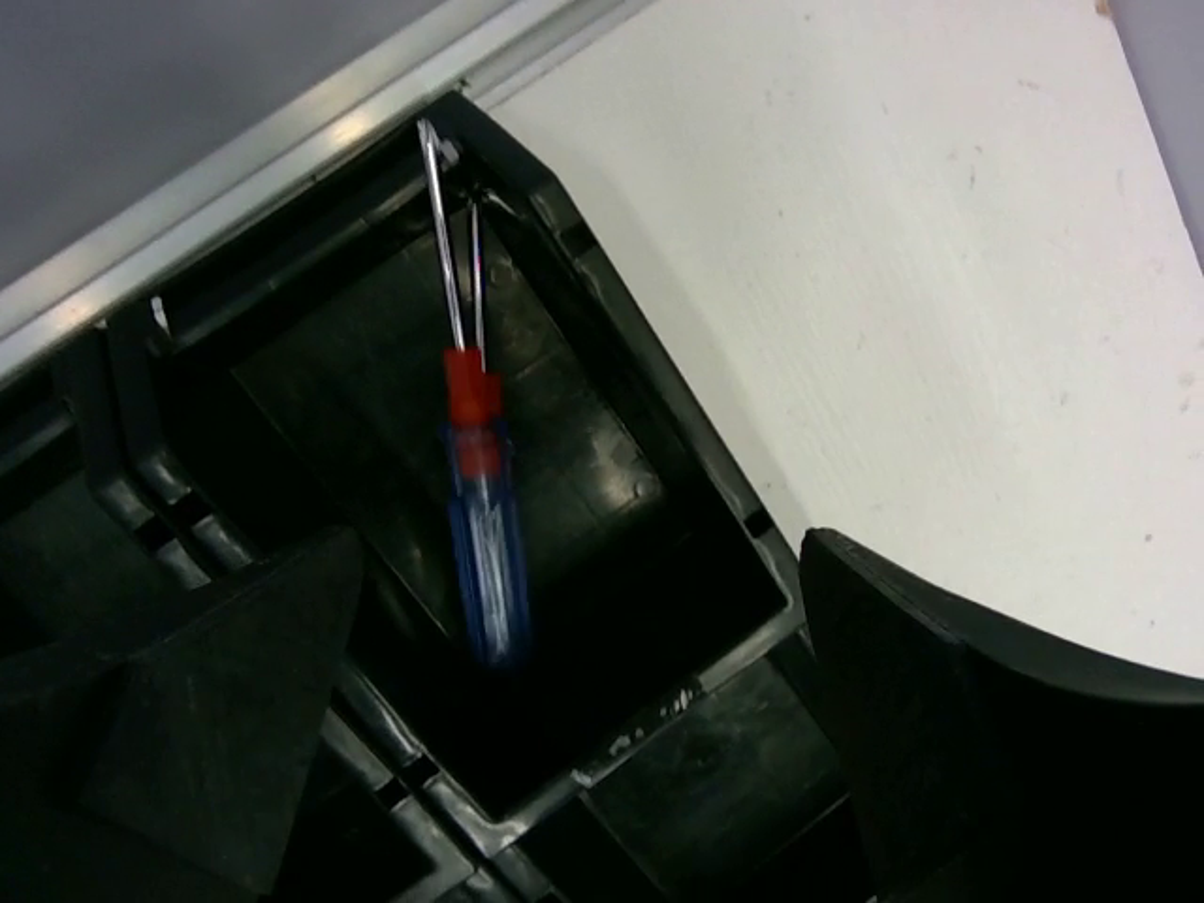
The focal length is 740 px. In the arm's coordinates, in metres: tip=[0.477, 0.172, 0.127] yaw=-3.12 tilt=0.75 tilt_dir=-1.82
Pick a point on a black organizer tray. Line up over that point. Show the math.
Black organizer tray: pixel (659, 407)
Going straight down, the gripper lands at: (513, 456)
Gap right in the picture ~ 0.030 m
Gap up in the picture ~ 0.023 m
Picture right, in the arm's axes = (cos(yaw), sin(yaw)) = (cos(-3.12), sin(-3.12)) = (-1.000, -0.022)
Picture up, in the arm's axes = (-sin(yaw), cos(yaw)) = (0.022, -1.000)
Move = gap right * picture right + gap up * picture up = 0.030 * (-1.000, -0.022) + 0.023 * (0.022, -1.000) = (-0.029, -0.024) m
New position = tip + move = (0.477, 0.172) + (-0.029, -0.024) = (0.448, 0.148) m
Distance to move = sqrt((-0.029)**2 + (-0.024)**2) = 0.038 m
Lined up before moving (within 0.02 m)? 0.038 >= 0.02, so no
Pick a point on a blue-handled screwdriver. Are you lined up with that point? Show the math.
Blue-handled screwdriver: pixel (478, 535)
Going straight down, the gripper lands at: (513, 456)
Gap right in the picture ~ -0.015 m
Gap up in the picture ~ -0.019 m
Picture right, in the arm's axes = (cos(yaw), sin(yaw)) = (cos(-3.12), sin(-3.12)) = (-1.000, -0.022)
Picture up, in the arm's axes = (-sin(yaw), cos(yaw)) = (0.022, -1.000)
Move = gap right * picture right + gap up * picture up = -0.015 * (-1.000, -0.022) + (-0.019) * (0.022, -1.000) = (0.015, 0.019) m
New position = tip + move = (0.477, 0.172) + (0.015, 0.019) = (0.492, 0.191) m
Distance to move = sqrt(0.015**2 + 0.019**2) = 0.024 m
Lined up (within 0.02 m)? 0.024 >= 0.02, so no
